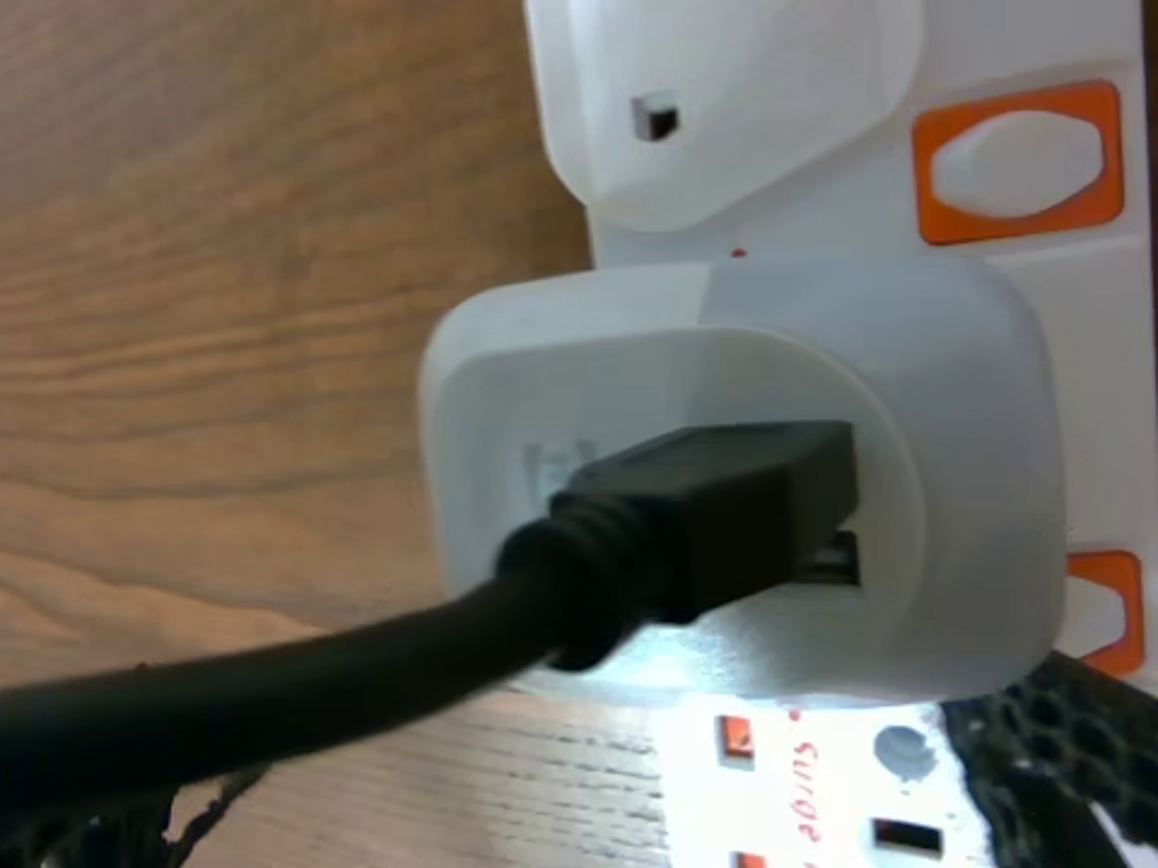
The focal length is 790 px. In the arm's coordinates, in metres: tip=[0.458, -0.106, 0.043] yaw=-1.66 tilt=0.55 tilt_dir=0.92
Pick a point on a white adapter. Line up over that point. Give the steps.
White adapter: at (594, 360)
Where the gripper would land: (677, 581)
Gap right in the picture ≈ 0.010 m (as if seen from straight overhead; perspective puts the point's pixel left of the landing spot)
Gap up in the picture ≈ 0.044 m
Picture right, in the arm's axes = (cos(yaw), sin(yaw)) = (cos(-1.66), sin(-1.66)) = (-0.089, -0.996)
Picture up, in the arm's axes = (-sin(yaw), cos(yaw)) = (0.996, -0.089)
Move = gap right * picture right + gap up * picture up = 0.010 * (-0.089, -0.996) + 0.044 * (0.996, -0.089) = (0.043, -0.014) m
Goal = tip + move = (0.458, -0.106) + (0.043, -0.014) = (0.501, -0.120) m
Distance to move = sqrt(0.043^2 + (-0.014)^2) = 0.045 m
Lined up before moving (within 0.02 m)? 0.045 >= 0.02, so no
